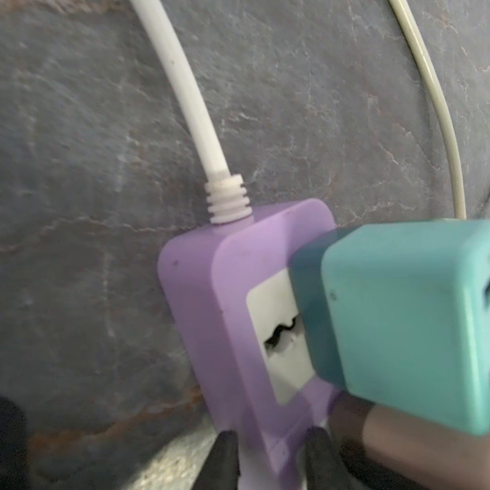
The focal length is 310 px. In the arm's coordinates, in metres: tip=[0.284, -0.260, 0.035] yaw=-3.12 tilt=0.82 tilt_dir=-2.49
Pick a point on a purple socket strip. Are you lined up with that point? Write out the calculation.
Purple socket strip: at (214, 286)
Spot straight below the gripper: (261, 451)
Error right in the picture: about -0.021 m
Error up in the picture: about 0.048 m
Picture right, in the arm's axes = (cos(yaw), sin(yaw)) = (cos(-3.12), sin(-3.12)) = (-1.000, -0.022)
Picture up, in the arm's axes = (-sin(yaw), cos(yaw)) = (0.022, -1.000)
Move = error right * picture right + error up * picture up = -0.021 * (-1.000, -0.022) + 0.048 * (0.022, -1.000) = (0.022, -0.048) m
New position = tip + move = (0.284, -0.260) + (0.022, -0.048) = (0.306, -0.308) m
Distance to move = sqrt(0.022^2 + (-0.048)^2) = 0.053 m
Lined up (within 0.02 m)? 0.053 >= 0.02, so no
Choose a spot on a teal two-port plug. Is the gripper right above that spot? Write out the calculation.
Teal two-port plug: at (411, 315)
Spot straight below the gripper: (261, 451)
Error right in the picture: about 0.003 m
Error up in the picture: about 0.043 m
Picture right, in the arm's axes = (cos(yaw), sin(yaw)) = (cos(-3.12), sin(-3.12)) = (-1.000, -0.022)
Picture up, in the arm's axes = (-sin(yaw), cos(yaw)) = (0.022, -1.000)
Move = error right * picture right + error up * picture up = 0.003 * (-1.000, -0.022) + 0.043 * (0.022, -1.000) = (-0.002, -0.043) m
New position = tip + move = (0.284, -0.260) + (-0.002, -0.043) = (0.282, -0.303) m
Distance to move = sqrt((-0.002)^2 + (-0.043)^2) = 0.043 m
Lined up (within 0.02 m)? 0.043 >= 0.02, so no
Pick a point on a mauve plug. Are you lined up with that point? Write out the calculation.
Mauve plug: at (435, 445)
Spot straight below the gripper: (261, 451)
Error right in the picture: about 0.023 m
Error up in the picture: about 0.010 m
Picture right, in the arm's axes = (cos(yaw), sin(yaw)) = (cos(-3.12), sin(-3.12)) = (-1.000, -0.022)
Picture up, in the arm's axes = (-sin(yaw), cos(yaw)) = (0.022, -1.000)
Move = error right * picture right + error up * picture up = 0.023 * (-1.000, -0.022) + 0.010 * (0.022, -1.000) = (-0.023, -0.011) m
New position = tip + move = (0.284, -0.260) + (-0.023, -0.011) = (0.261, -0.271) m
Distance to move = sqrt((-0.023)^2 + (-0.011)^2) = 0.025 m
Lined up (within 0.02 m)? 0.025 >= 0.02, so no
